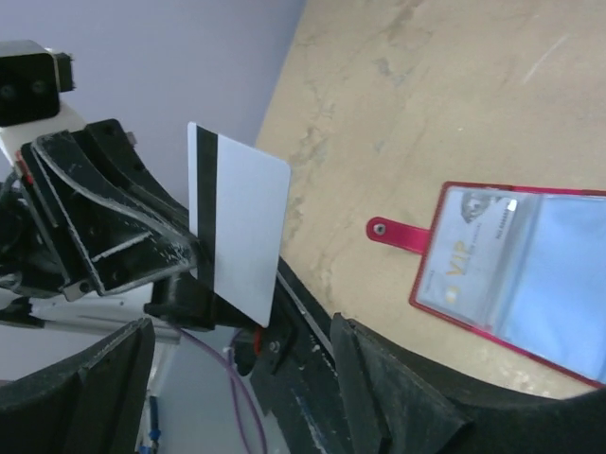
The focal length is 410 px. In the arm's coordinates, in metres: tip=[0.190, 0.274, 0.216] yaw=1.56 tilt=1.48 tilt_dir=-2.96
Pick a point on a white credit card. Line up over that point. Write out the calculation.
White credit card: at (240, 179)
Going straight down, the gripper lands at: (566, 360)
Error right in the picture ≈ 0.012 m (measured in the arm's xy plane; from this camera angle, the point appears left of the landing spot)
Error up in the picture ≈ 0.046 m
Picture right, in the arm's axes = (cos(yaw), sin(yaw)) = (cos(1.56), sin(1.56)) = (0.011, 1.000)
Picture up, in the arm's axes = (-sin(yaw), cos(yaw)) = (-1.000, 0.011)
Move = error right × picture right + error up × picture up = 0.012 × (0.011, 1.000) + 0.046 × (-1.000, 0.011) = (-0.046, 0.013) m
Target = tip + move = (0.190, 0.274) + (-0.046, 0.013) = (0.144, 0.287) m
Length of the move = √((-0.046)² + 0.013²) = 0.048 m
Lined up before the move (within 0.02 m)? 0.048 ≥ 0.02, so no
